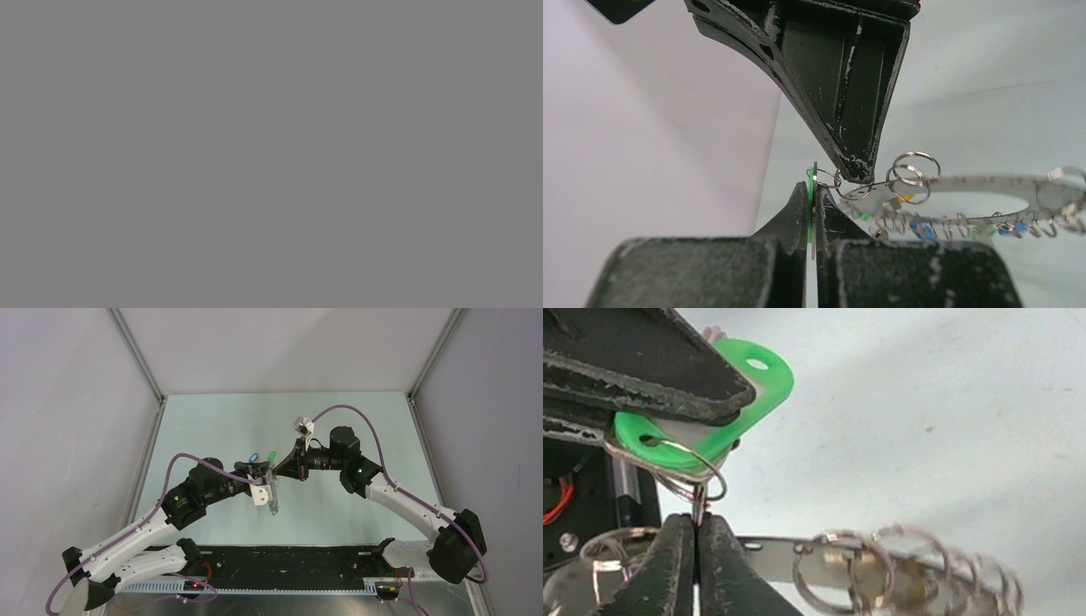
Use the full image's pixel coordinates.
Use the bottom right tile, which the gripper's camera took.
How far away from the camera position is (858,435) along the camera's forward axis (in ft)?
1.53

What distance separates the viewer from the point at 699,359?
13.8cm

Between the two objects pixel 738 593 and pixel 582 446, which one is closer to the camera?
pixel 738 593

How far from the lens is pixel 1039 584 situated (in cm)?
38.9

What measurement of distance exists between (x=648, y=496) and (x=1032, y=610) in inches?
10.76

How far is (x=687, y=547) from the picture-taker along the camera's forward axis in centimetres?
11.7

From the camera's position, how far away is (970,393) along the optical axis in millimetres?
457

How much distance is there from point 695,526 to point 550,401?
0.04 m

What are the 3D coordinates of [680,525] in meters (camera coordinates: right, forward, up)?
(-0.026, 0.129, -0.012)

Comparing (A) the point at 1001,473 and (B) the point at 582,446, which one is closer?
(A) the point at 1001,473

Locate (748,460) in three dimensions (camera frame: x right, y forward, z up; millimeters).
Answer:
(-48, 486, 1)

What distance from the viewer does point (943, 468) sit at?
1.437 ft

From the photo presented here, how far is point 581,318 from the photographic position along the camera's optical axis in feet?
0.44

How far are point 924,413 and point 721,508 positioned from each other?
0.15 meters

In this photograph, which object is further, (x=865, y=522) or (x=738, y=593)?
(x=865, y=522)

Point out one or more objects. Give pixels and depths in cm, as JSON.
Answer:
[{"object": "green-tagged key", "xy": [753, 379], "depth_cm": 14.4}]

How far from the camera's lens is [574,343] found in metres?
0.13

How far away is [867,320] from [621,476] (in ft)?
0.72
